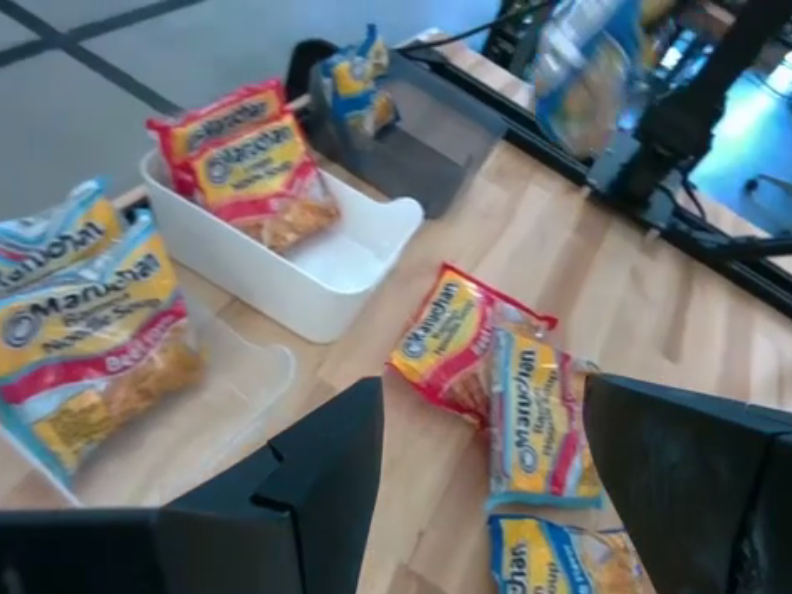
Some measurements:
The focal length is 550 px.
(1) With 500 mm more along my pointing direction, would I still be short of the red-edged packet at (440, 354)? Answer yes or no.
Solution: No
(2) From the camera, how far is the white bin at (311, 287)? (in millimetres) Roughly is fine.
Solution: 399 mm
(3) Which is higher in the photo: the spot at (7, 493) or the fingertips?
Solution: The fingertips
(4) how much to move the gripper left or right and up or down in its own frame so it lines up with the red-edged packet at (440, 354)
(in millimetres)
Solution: 6 mm left, then 134 mm down
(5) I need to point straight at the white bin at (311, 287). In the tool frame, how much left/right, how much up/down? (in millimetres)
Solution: 101 mm left, then 67 mm down
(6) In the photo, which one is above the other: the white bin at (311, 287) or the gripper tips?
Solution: The white bin at (311, 287)
